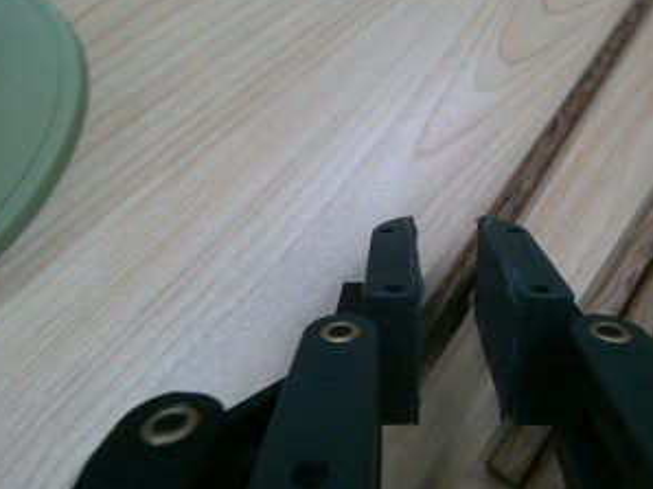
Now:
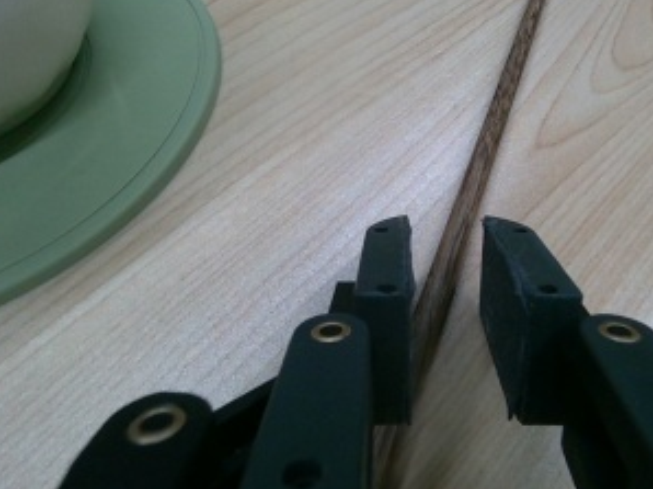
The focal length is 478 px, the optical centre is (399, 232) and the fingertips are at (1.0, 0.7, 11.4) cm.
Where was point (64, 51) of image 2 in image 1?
out of view
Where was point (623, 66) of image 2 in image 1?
[509, 61]
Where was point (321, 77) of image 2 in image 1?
[194, 96]
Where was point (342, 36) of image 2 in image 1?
[219, 48]
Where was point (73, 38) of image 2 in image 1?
out of view
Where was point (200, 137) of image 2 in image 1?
[62, 172]
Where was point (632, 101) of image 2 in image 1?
[516, 98]
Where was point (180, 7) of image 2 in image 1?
[38, 27]
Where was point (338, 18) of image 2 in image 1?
[215, 28]
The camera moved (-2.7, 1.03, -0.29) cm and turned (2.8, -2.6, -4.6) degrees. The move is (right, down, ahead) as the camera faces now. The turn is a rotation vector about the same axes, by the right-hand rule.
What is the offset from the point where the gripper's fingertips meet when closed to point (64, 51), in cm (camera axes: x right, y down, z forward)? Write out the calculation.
In image 1: out of view, so can't triangulate
Depth by eye ~ 12.2 cm
Right of the camera ~ -8.7 cm
Down from the camera ~ -4.7 cm
Offset = (right, down, depth) - fingertips = (-8.7, -4.7, 12.2) - (1.0, 0.7, 11.4) = (-9.7, -5.4, 0.8) cm
Would closing now pinch that exact spot? no
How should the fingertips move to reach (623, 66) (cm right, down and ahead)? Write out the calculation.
In image 1: (509, 61)
Lens distortion: small
With the camera's turn undone = (509, 61) rotated by (-2.8, 2.6, 4.6) degrees = (543, 95)
Parallax in x = 543 - 623 = -80 px
Pixels from centre = 543 - 399 = 144 px
Depth = (focal length * move right - pixels from centre * move ahead) / parallax = (478 * (-2.7) - 144 * (-0.29)) / (-80) = (-1290.6 - (-41.76)) / (-80) = -1248.84 / (-80) = 15.6 cm
Right of the camera = (x - centre x) * depth / focal length = (623 - 399) * 15.6 / 478 = 7.3 cm
Down from the camera = (y - centre y) * depth / focal length = (66 - 232) * 15.6 / 478 = -5.4 cm
Offset = (right, down, depth) - fingertips = (7.3, -5.4, 15.6) - (1.0, 0.7, 11.4) = (6.3, -6.1, 4.2) cm
Would closing now pinch that exact spot? no
